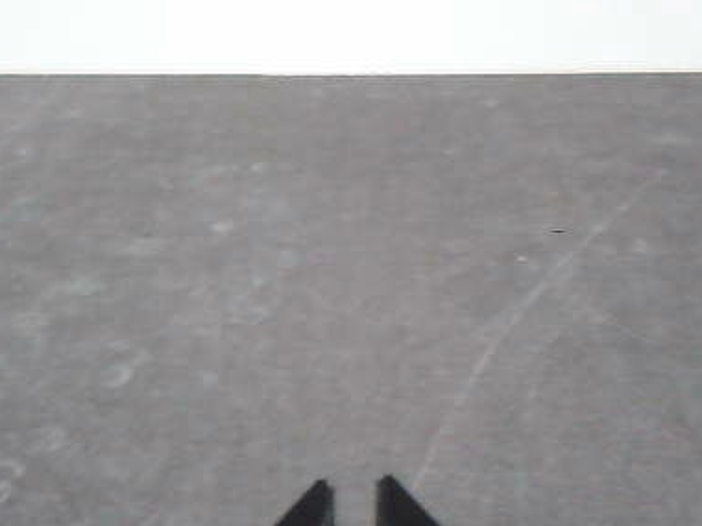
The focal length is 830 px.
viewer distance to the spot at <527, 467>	30 centimeters
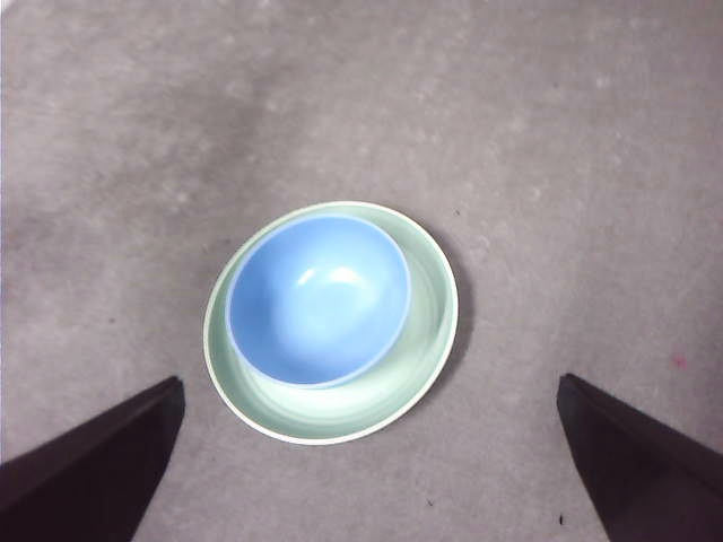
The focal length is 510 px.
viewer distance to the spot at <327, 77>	55 centimeters
